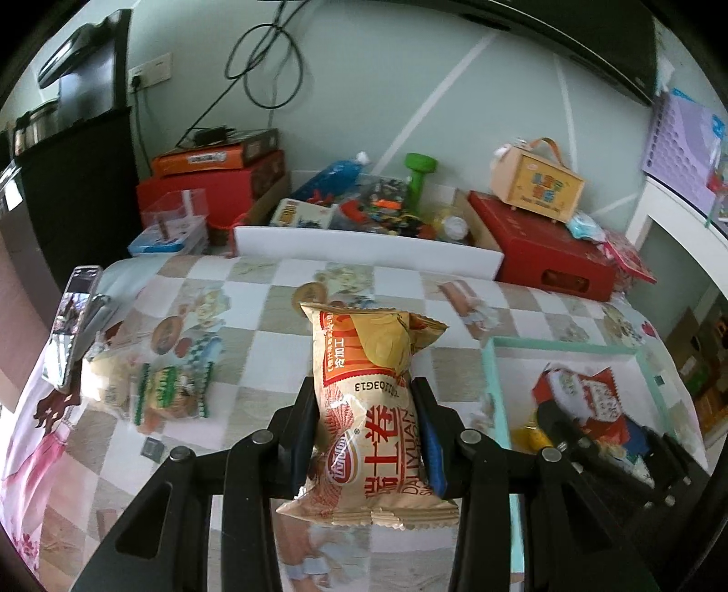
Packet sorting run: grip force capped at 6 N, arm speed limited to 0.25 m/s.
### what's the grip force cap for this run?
Grip force is capped at 6 N.

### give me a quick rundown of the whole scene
A black gripper is holding a snack packet over a table with a checked, patterned cloth. There's an open bin of items on the right, small packets and a phone-like device on the left, and a container of mixed objects between red boxes at the back. A loop of black cable hangs on the wall behind.

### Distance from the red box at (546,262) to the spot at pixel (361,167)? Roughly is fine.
0.42 m

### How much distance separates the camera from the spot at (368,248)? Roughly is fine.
0.39 m

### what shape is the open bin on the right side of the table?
It's rectangular with an open top.

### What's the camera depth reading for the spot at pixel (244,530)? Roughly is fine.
0.04 m

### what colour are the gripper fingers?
Black

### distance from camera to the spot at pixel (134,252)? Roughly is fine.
0.39 m

